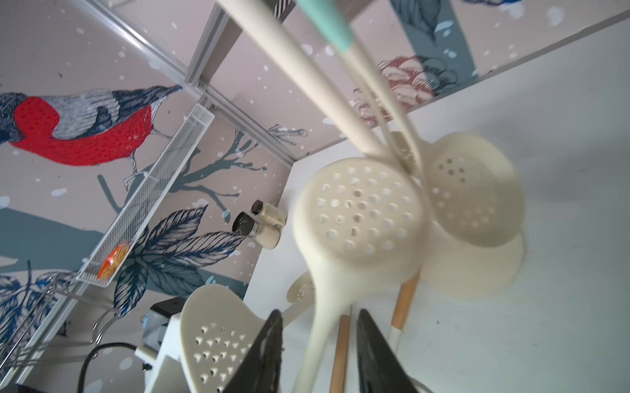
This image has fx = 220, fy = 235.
1. How far should the hand move laterally to line up with the mint-green handle in mm? Roughly is fine.
Probably 2 millimetres to the right.
2. What is the projected distance from the fingertips to the mint-green handle along the approach direction in mm? Roughly is fine.
85 millimetres or so.
3. What is the up/down distance the TCP must travel in the tool frame to align with the mint-green handle in mm? Roughly is fine.
A correction of 116 millimetres up.
